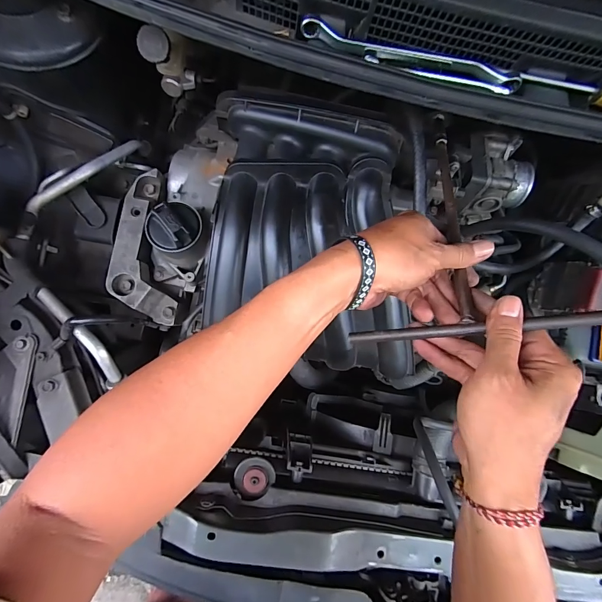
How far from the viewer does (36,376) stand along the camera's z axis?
0.42m

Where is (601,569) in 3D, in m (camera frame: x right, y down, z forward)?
(0.393, 0.351, 0.461)

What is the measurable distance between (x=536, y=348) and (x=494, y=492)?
10.2 cm

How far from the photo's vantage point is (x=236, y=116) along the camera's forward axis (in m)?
0.42

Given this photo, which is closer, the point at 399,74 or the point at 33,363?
the point at 399,74

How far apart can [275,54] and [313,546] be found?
0.54m

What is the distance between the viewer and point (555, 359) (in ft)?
0.77

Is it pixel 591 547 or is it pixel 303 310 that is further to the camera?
pixel 591 547

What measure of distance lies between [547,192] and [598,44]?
1.358 ft

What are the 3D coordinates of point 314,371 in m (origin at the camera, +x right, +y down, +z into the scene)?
(0.028, 0.143, 0.702)

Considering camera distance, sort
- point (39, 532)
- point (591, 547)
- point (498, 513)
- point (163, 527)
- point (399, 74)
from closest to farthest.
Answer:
point (39, 532) < point (498, 513) < point (399, 74) < point (163, 527) < point (591, 547)

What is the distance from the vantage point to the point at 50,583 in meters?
0.17

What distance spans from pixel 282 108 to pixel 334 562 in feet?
1.84

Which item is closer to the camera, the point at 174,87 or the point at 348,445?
the point at 174,87

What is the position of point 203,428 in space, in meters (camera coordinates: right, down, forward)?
(-0.062, 0.081, 0.221)

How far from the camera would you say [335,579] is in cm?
43.7

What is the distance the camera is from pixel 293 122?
0.40m

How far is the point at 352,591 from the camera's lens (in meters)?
0.43

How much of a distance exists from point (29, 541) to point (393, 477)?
1.527 feet

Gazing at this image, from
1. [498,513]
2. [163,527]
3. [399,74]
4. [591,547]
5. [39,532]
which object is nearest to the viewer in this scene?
[39,532]

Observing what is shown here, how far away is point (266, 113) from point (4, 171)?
43.9 cm

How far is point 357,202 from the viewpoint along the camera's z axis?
0.41 m

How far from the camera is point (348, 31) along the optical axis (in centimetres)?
33.6
